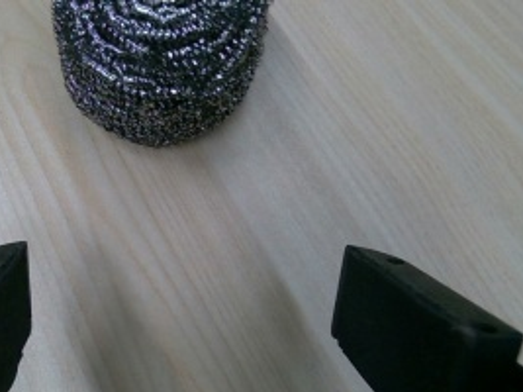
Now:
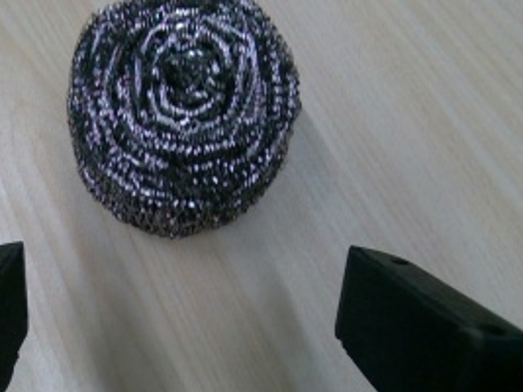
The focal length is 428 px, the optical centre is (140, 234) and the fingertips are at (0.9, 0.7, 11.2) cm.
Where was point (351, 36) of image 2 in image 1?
out of view
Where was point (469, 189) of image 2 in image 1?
[441, 89]
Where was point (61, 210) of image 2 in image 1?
[51, 133]
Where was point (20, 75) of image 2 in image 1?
[7, 12]
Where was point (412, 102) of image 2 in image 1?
[382, 14]
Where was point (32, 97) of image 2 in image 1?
[19, 32]
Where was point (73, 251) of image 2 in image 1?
[72, 189]
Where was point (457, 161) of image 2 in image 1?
[428, 65]
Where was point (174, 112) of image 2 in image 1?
[152, 2]
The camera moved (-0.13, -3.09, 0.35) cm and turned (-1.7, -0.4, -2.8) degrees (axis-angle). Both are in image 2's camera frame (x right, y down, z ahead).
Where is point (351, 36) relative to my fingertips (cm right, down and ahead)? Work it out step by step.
In image 1: out of view, so can't triangulate
Estimated depth: about 13.6 cm
Right of the camera = (x - centre x) * depth / focal length = (351 - 140) * 13.6 / 428 = 6.7 cm
Down from the camera = (y - centre y) * depth / focal length = (36 - 234) * 13.6 / 428 = -6.3 cm
Offset = (right, down, depth) - fingertips = (6.7, -6.3, 13.6) - (0.9, 0.7, 11.2) = (5.8, -7.0, 2.4) cm
Between the fingers? no
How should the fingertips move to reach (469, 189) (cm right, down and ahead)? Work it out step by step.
In image 1: (441, 89)
Lens distortion: small
With the camera's turn undone = (441, 89) rotated by (1.7, 0.4, 2.8) degrees = (456, 89)
Parallax in y = 89 - 189 = -100 px
Pixels from centre = 89 - 234 = -145 px
Depth = (focal length * move down - pixels from centre * move ahead) / parallax = (428 * (-3.09) - (-145) * 0.35) / (-100) = (-1322.52 - (-50.75)) / (-100) = -1271.77 / (-100) = 12.7 cm
Right of the camera: about 9.9 cm
Down from the camera: about -1.4 cm
Offset = (right, down, depth) - fingertips = (9.9, -1.4, 12.7) - (0.9, 0.7, 11.2) = (9.0, -2.1, 1.5) cm
Between the fingers? no
